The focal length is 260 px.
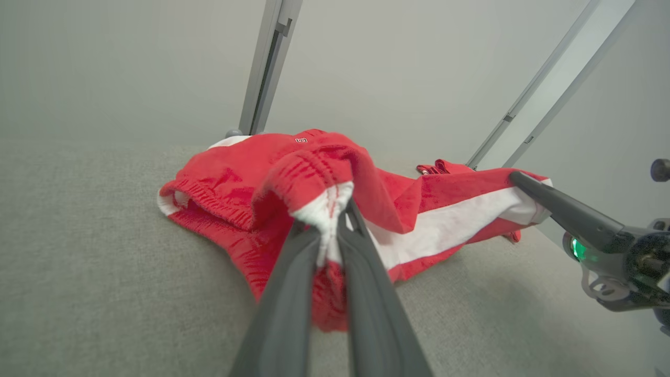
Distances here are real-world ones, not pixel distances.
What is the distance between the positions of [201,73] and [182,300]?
0.47m

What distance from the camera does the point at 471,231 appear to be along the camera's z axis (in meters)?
0.21

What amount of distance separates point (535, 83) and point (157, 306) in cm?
135.2

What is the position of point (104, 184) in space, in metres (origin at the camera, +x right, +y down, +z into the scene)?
(-0.187, 0.003, 0.203)

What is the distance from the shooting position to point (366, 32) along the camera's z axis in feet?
1.96

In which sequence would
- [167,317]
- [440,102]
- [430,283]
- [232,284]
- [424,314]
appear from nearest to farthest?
[167,317], [232,284], [424,314], [430,283], [440,102]

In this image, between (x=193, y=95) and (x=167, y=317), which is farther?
(x=193, y=95)

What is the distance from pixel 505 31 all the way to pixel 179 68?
0.92 m

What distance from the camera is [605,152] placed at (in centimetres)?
84.9

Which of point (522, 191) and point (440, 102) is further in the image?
point (440, 102)

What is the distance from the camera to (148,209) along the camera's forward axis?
19.7 cm

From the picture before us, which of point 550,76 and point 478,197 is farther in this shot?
point 550,76

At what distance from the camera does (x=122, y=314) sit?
0.446 ft

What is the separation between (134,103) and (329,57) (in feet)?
1.34

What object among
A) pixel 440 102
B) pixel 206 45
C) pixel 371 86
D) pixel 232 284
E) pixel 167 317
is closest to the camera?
pixel 167 317

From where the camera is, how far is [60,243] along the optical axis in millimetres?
153

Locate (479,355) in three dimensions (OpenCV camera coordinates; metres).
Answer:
(0.119, 0.144, 0.207)

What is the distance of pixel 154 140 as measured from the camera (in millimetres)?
529

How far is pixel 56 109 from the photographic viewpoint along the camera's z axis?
41.8 centimetres

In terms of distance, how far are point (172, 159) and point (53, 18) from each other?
0.34 m

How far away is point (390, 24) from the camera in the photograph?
1.997 ft

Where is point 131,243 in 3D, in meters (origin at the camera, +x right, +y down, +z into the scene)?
(-0.137, 0.043, 0.170)

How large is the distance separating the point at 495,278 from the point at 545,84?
1087mm
